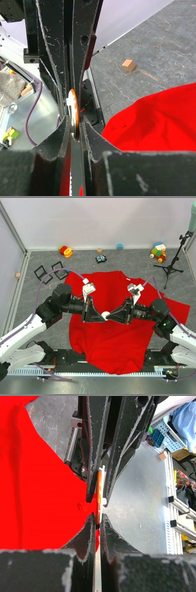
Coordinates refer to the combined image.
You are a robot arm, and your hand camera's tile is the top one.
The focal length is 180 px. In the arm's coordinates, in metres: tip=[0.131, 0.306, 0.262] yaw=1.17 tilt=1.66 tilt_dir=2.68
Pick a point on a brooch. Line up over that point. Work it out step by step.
Brooch: pixel (73, 108)
Going straight down, the gripper lands at: (162, 194)
Offset right in the picture ≈ 0.006 m (measured in the arm's xy plane; from this camera angle, the point appears left of the landing spot)
Offset up in the picture ≈ -0.002 m
Picture right, in the arm's axes = (cos(yaw), sin(yaw)) = (cos(1.17), sin(1.17)) = (0.390, 0.921)
Picture up, in the arm's axes = (-sin(yaw), cos(yaw)) = (-0.921, 0.390)
Move = offset right × picture right + offset up × picture up = 0.006 × (0.390, 0.921) + (-0.002) × (-0.921, 0.390) = (0.004, 0.005) m
Target = tip + move = (0.131, 0.306) + (0.004, 0.005) = (0.135, 0.311) m
Length of the move = √(0.004² + 0.005²) = 0.006 m
Already lined up (within 0.02 m)? 0.006 < 0.02, so yes
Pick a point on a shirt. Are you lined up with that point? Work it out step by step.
Shirt: pixel (191, 126)
Going straight down, the gripper lands at: (162, 194)
Offset right in the picture ≈ 0.088 m
Offset up in the picture ≈ 0.100 m
Picture right, in the arm's axes = (cos(yaw), sin(yaw)) = (cos(1.17), sin(1.17)) = (0.390, 0.921)
Picture up, in the arm's axes = (-sin(yaw), cos(yaw)) = (-0.921, 0.390)
Move = offset right × picture right + offset up × picture up = 0.088 × (0.390, 0.921) + 0.100 × (-0.921, 0.390) = (-0.058, 0.120) m
Target = tip + move = (0.131, 0.306) + (-0.058, 0.120) = (0.073, 0.426) m
Length of the move = √((-0.058)² + 0.120²) = 0.133 m
Lined up (within 0.02 m)? 0.133 ≥ 0.02, so no
